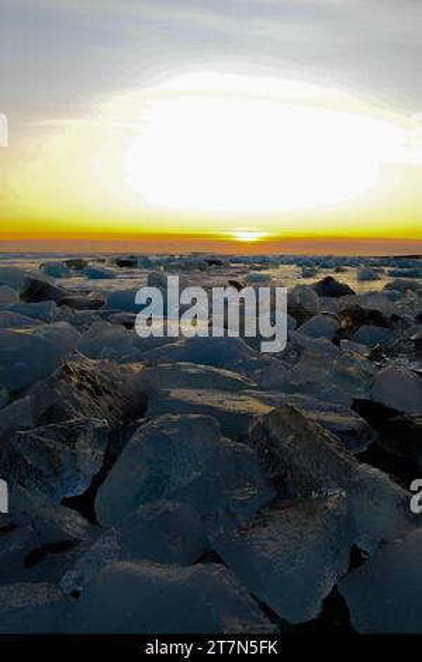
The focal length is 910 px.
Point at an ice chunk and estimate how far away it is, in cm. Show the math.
Pixel: (168, 602)
Opposite edges: (80, 597), (256, 604)
Apparent size = sqrt((256 - 80)^2 + (604 - 597)^2) = 176 px
True size: about 36.0 cm
Distance from the camera = focal length * true size / apparent size = 910 * 36.0 / 176 = 186.1 cm
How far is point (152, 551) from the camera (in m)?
2.05
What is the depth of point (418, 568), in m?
1.96
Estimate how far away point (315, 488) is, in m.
2.25
